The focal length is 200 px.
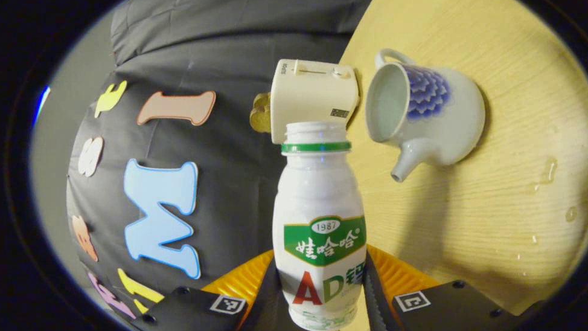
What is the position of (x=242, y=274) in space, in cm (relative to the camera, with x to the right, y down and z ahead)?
(-3.3, 7.4, 9.7)

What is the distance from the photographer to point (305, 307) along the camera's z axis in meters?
0.096

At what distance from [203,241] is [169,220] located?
0.125 metres

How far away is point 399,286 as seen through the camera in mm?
70

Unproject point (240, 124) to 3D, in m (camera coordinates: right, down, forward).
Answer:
(-0.160, -0.135, 0.545)

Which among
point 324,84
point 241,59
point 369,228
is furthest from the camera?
point 241,59

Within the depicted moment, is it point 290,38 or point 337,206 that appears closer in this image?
point 337,206

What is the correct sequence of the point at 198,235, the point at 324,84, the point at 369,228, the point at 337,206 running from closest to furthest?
1. the point at 337,206
2. the point at 369,228
3. the point at 324,84
4. the point at 198,235

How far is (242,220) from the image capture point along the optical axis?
482 mm

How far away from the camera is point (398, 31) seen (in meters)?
0.200

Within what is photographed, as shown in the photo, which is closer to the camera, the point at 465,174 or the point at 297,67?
the point at 465,174

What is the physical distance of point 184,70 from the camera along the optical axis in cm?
60.2

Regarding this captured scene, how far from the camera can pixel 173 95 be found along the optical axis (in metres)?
0.570

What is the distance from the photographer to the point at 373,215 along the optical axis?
0.268 meters

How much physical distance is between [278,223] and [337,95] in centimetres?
30.3

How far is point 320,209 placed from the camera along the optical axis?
0.294ft

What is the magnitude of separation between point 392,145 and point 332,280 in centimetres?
11.2

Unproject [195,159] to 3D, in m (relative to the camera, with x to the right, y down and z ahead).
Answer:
(-0.289, -0.019, 0.511)

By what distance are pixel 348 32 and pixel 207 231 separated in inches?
38.81

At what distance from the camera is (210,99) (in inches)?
22.25

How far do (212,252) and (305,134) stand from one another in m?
0.514

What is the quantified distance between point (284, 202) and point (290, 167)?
2.1 cm
